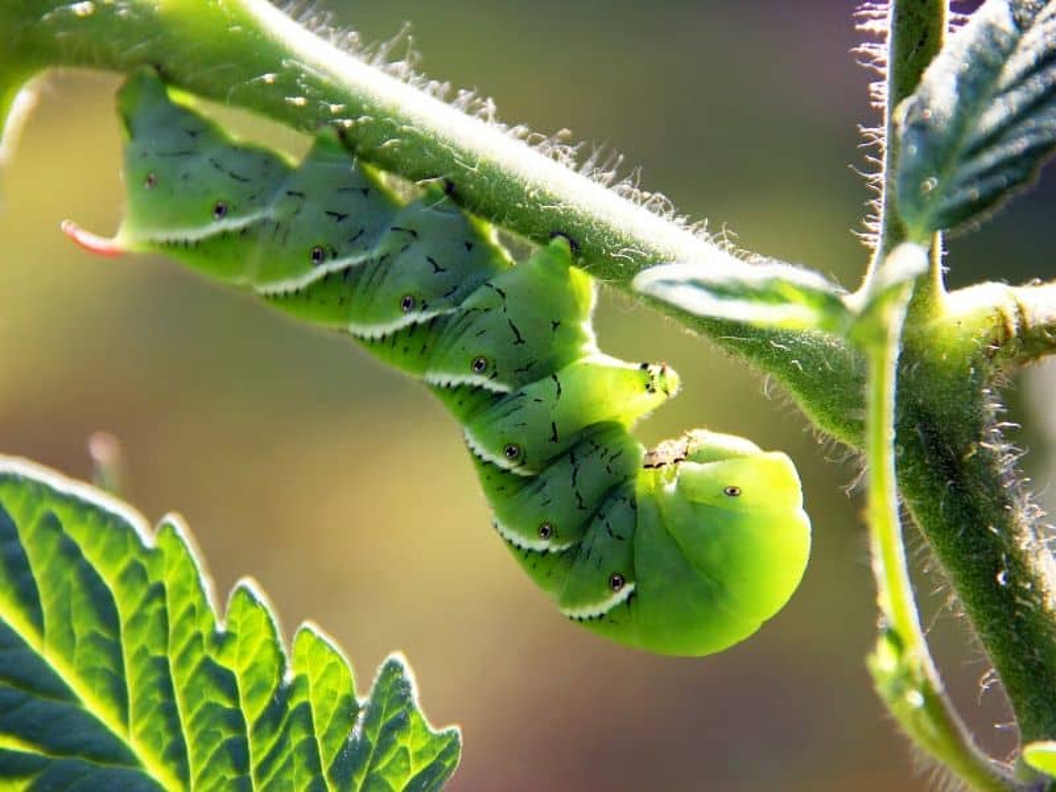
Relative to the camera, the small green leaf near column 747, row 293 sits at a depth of 13.7 centimeters.
